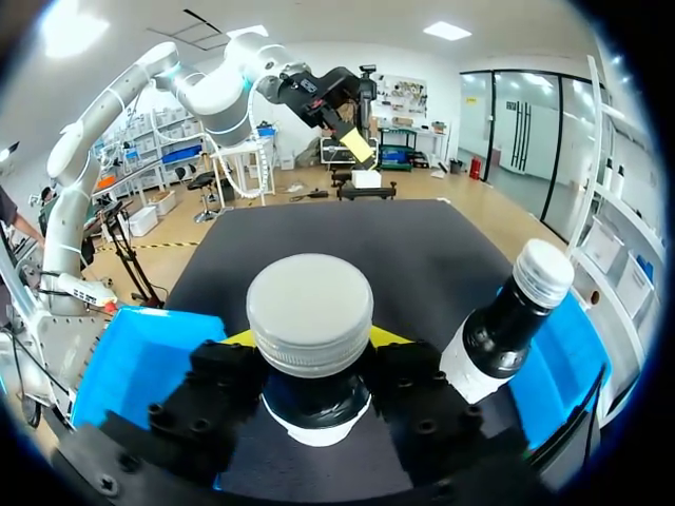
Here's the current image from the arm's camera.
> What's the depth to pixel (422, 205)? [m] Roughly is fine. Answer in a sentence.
Relative to the camera, pixel (422, 205) sits at a depth of 0.6m.
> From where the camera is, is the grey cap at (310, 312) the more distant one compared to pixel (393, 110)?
no
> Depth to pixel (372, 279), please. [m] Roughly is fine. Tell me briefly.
Looking through the camera, pixel (372, 279) is about 0.4m away.
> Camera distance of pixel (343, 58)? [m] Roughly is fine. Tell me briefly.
Pixel (343, 58) is at a depth of 3.0m.
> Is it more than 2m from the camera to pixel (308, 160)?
yes
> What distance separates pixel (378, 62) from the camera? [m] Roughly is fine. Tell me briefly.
The image puts pixel (378, 62) at a depth of 3.0m.
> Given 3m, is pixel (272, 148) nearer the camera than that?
no
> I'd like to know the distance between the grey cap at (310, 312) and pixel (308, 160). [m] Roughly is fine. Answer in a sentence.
Measured in 3D, the distance from the grey cap at (310, 312) to pixel (308, 160) is 4.0m.
